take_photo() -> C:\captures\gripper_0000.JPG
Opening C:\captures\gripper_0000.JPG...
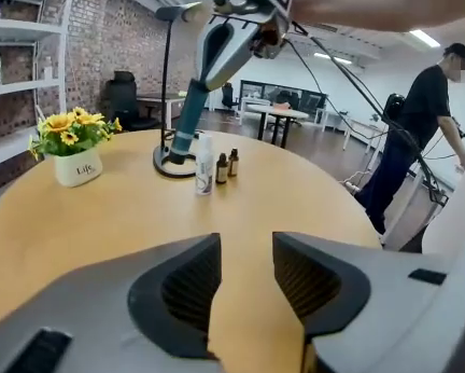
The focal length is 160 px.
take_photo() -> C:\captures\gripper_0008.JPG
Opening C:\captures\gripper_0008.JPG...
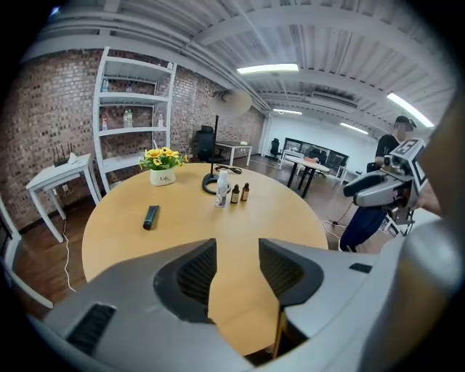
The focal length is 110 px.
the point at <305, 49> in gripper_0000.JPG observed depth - 3554 millimetres
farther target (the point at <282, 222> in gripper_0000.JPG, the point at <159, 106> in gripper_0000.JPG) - the point at <159, 106> in gripper_0000.JPG
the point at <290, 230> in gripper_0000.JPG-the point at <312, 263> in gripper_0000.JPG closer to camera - the point at <312, 263> in gripper_0000.JPG
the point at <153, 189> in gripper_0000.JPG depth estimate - 379 millimetres
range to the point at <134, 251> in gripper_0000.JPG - 241 millimetres
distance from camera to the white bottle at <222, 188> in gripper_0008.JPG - 384 millimetres
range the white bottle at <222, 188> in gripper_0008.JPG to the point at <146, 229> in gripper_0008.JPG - 276 millimetres
